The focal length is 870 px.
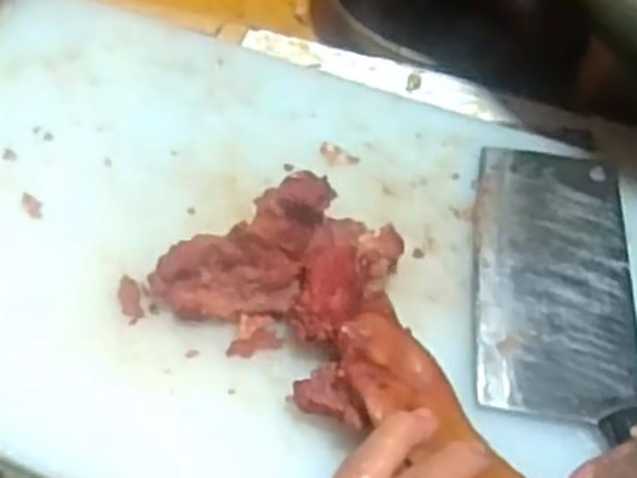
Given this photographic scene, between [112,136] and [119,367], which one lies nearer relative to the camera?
[119,367]

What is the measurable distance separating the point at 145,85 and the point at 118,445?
25.4 cm

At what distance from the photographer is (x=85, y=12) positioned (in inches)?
24.32

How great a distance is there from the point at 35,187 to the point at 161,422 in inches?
6.85

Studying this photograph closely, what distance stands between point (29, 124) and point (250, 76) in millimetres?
155

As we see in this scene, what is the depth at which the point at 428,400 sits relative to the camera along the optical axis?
1.381 ft

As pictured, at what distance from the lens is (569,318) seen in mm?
499

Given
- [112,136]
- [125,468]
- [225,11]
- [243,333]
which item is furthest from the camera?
[225,11]

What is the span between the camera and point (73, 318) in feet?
1.557

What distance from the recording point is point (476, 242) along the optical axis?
528 mm

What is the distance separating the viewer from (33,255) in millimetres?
493

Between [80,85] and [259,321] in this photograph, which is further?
[80,85]

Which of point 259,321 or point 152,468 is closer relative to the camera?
point 152,468

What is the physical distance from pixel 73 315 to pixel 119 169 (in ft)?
0.346

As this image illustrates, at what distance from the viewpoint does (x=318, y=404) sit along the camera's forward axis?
430mm

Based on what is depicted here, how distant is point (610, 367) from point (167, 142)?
287 mm

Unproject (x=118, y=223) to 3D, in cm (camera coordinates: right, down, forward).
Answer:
(-12.0, -0.9, 50.9)

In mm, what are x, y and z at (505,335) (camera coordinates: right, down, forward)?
(99, 52, 491)

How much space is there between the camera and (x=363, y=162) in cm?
56.1

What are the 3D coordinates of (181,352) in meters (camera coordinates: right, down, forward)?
(-0.075, 0.061, 0.468)

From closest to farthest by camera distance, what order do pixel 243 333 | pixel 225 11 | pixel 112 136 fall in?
pixel 243 333, pixel 112 136, pixel 225 11

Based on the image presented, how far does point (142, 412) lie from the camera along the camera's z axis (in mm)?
448

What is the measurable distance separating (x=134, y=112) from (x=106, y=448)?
23.1cm
